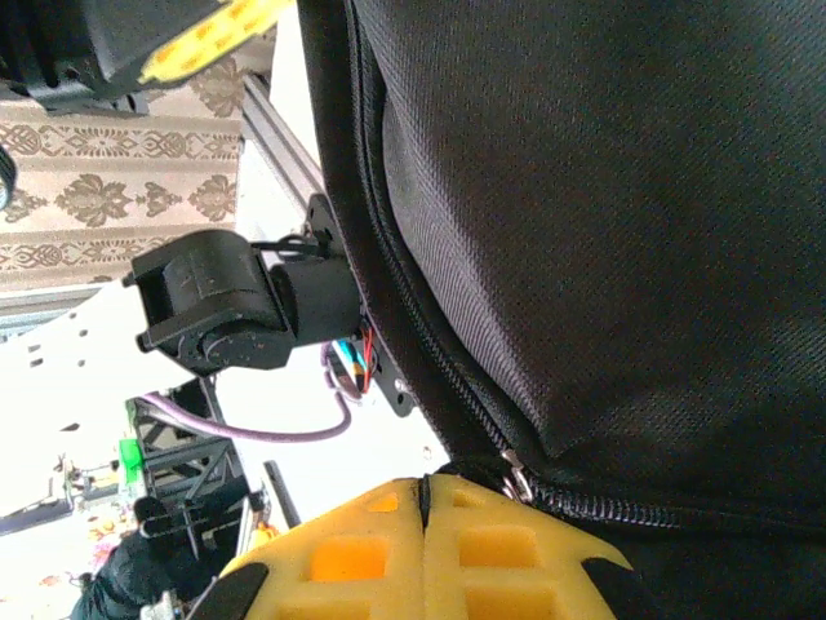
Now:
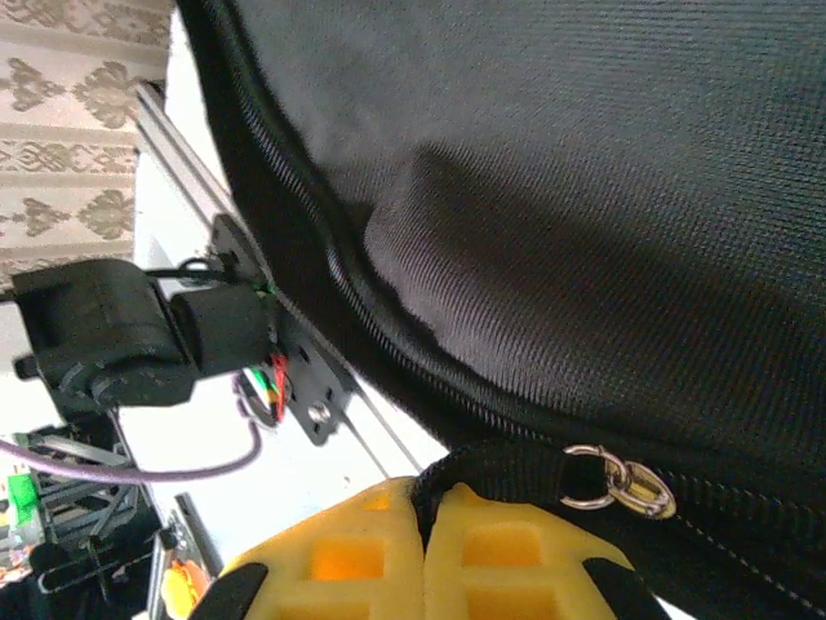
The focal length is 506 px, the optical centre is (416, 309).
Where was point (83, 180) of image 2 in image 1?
[194, 165]
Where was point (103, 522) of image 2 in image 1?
[196, 488]
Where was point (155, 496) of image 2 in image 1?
[243, 465]
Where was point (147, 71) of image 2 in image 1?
[254, 63]
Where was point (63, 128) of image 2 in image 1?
[181, 118]
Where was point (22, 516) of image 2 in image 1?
[130, 476]
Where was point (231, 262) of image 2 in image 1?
[325, 239]
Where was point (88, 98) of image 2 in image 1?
[202, 90]
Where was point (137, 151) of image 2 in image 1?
[242, 138]
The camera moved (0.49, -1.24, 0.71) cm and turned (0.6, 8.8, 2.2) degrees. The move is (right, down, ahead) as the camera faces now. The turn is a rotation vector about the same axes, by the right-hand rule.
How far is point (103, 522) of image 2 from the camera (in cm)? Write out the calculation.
Match in image 1: (196, 488)
Lens distortion: small
With the camera's turn undone = (196, 488) rotated by (-0.6, -8.8, -2.2) degrees = (103, 520)
Disparity in y = 520 - 522 = -2 px, too small to triangulate
Depth by eye ≈ 290.6 cm
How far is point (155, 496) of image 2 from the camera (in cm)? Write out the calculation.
Match in image 1: (243, 465)
Lens distortion: small
With the camera's turn undone = (243, 465) rotated by (-0.6, -8.8, -2.2) degrees = (157, 490)
Disparity in y = 490 - 496 = -6 px, too small to triangulate
Depth by eye ≈ 73.7 cm
